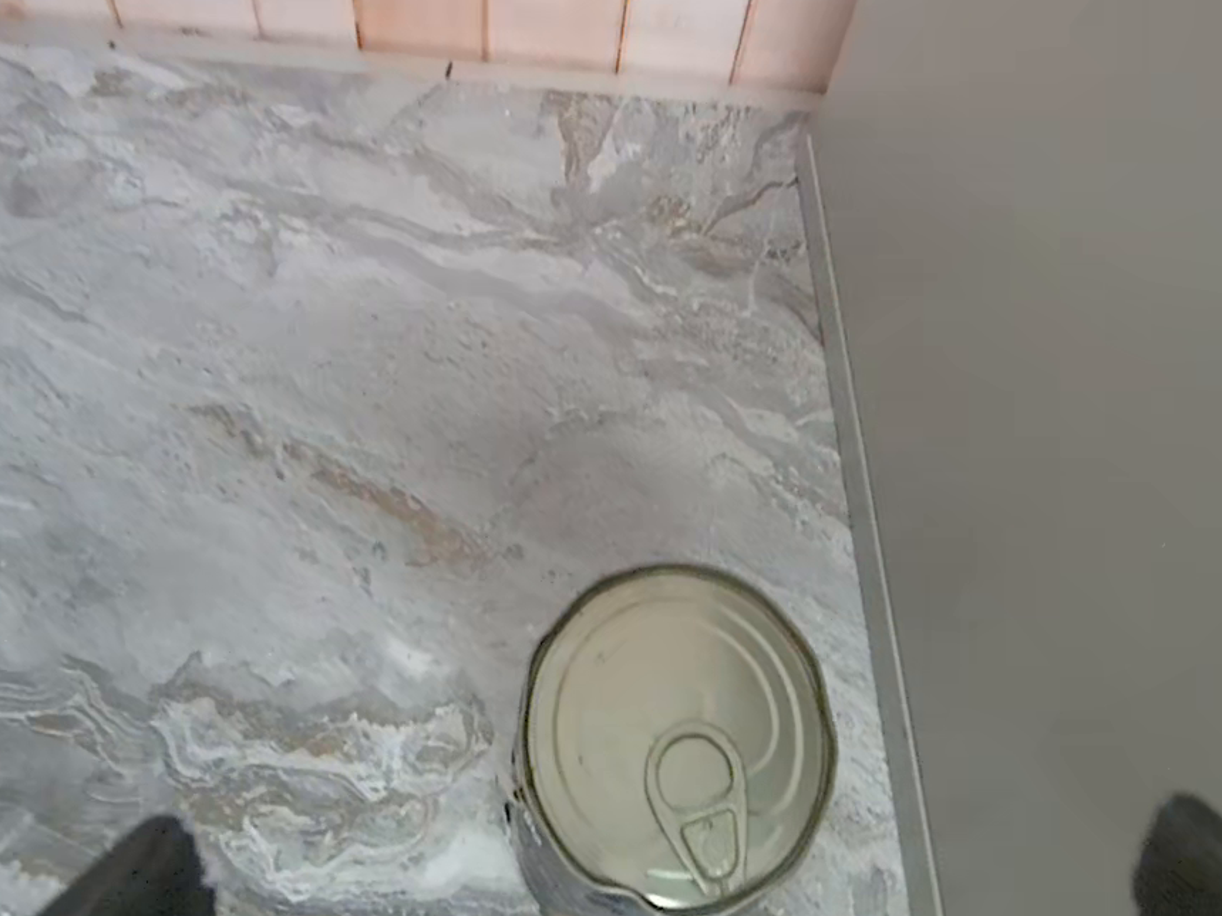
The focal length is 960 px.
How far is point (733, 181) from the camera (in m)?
0.47
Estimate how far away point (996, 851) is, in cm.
25.8
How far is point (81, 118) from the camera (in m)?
0.43
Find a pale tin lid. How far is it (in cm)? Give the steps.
Location: (682, 741)
Edge pixels: (524, 739), (834, 739)
Apparent size = 834 - 524 = 310 px
Physical size ≈ 7.2 cm
Depth = focal length * physical size / apparent size = 960 * 7.2 / 310 = 22.3 cm
